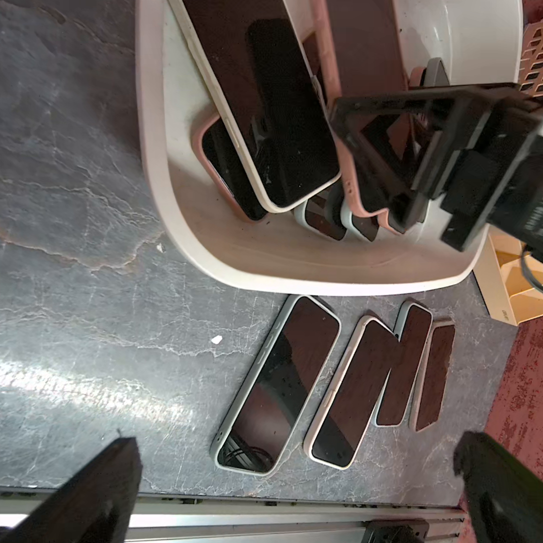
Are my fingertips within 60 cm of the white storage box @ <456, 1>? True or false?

true

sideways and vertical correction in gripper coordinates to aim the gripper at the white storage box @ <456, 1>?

right: 16.0 cm, up: 15.4 cm

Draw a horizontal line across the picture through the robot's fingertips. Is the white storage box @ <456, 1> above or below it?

above

